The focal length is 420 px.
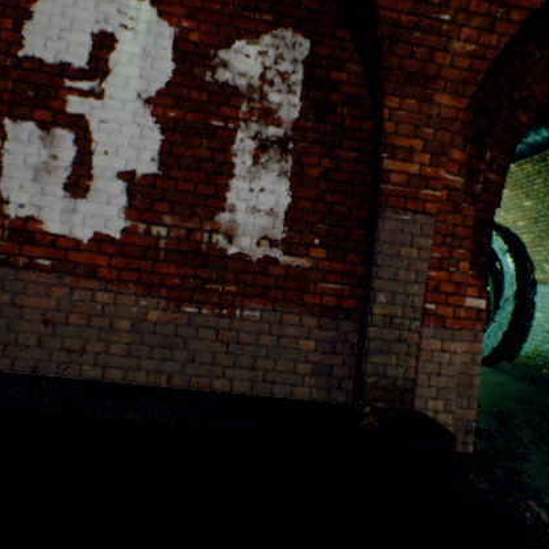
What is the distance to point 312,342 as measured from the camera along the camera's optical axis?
3.37 meters

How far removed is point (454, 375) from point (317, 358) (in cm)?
111

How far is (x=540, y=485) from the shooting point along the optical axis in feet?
15.0

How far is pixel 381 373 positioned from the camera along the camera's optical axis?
10.6 ft

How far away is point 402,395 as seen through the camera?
3.26 metres

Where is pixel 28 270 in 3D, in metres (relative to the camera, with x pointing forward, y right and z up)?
(3.12, -1.80, 0.03)

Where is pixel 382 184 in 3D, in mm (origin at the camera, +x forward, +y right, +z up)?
(3196, 835, 694)

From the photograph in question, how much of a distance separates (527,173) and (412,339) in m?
6.19

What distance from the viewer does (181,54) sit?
3232mm

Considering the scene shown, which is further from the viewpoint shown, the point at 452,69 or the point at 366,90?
the point at 366,90

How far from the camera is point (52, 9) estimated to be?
3.12 metres

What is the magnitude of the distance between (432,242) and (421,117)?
3.23 feet

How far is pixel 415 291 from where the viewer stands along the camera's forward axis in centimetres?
326

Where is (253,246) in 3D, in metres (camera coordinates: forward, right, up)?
(3.31, -0.16, 0.22)

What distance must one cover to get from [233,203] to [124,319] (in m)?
1.20

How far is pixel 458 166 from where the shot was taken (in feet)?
11.0

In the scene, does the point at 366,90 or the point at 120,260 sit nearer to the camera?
the point at 120,260

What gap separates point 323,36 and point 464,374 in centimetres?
306

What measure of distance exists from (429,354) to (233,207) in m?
1.95

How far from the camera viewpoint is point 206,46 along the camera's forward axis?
10.7 ft

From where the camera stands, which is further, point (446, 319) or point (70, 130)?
point (446, 319)
